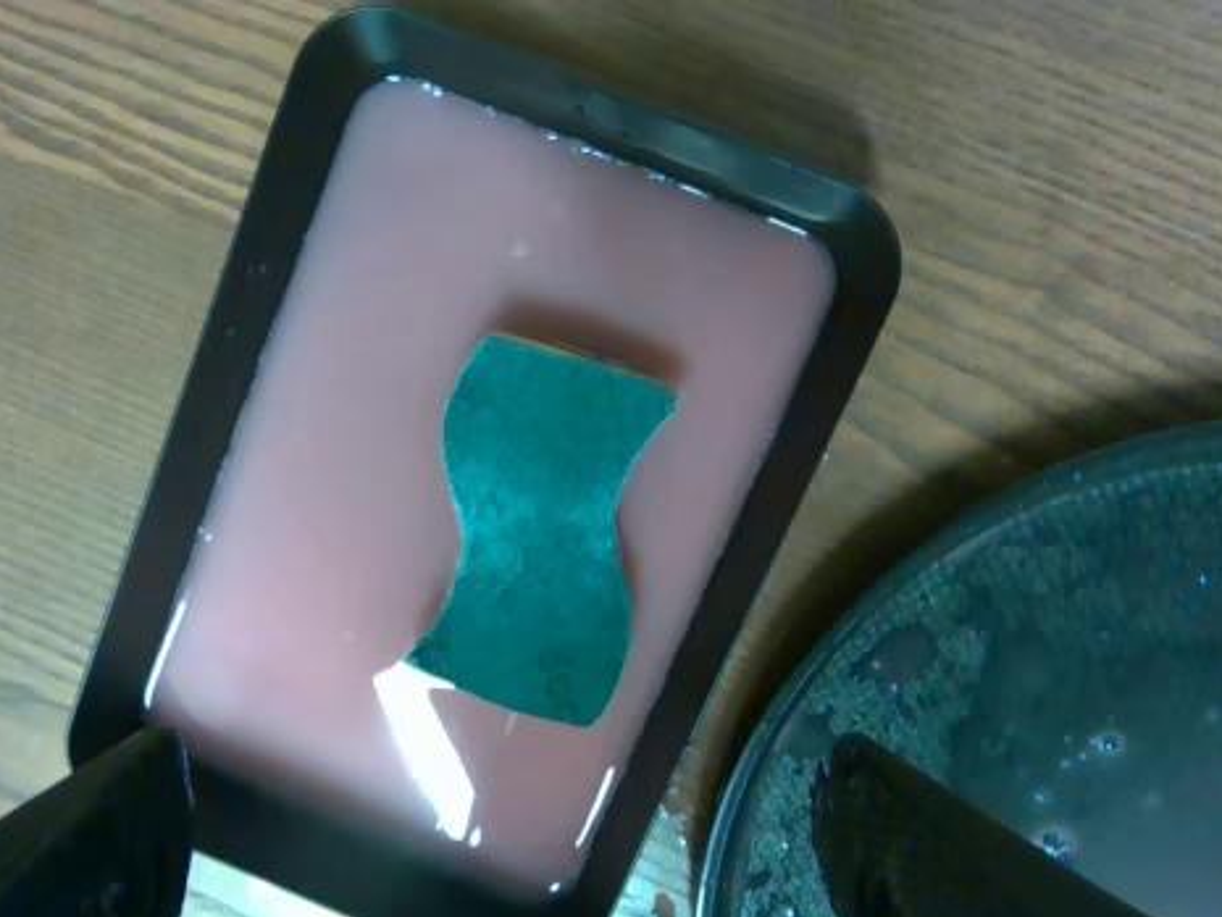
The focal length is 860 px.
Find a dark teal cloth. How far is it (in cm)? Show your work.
Position in the image: (553, 416)
Edge pixels: (504, 706), (569, 354)
Span in pixels = sqrt((569 - 504)^2 + (706 - 354)^2) = 358 px
Real span: about 11.4 cm
Depth = focal length * real span / span in pixels = 860 * 11.4 / 358 = 27.4 cm
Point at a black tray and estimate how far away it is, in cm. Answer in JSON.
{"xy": [282, 842], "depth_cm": 29.9}
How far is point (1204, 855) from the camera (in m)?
0.29
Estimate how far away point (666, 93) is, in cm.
28.0
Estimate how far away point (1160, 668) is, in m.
0.28
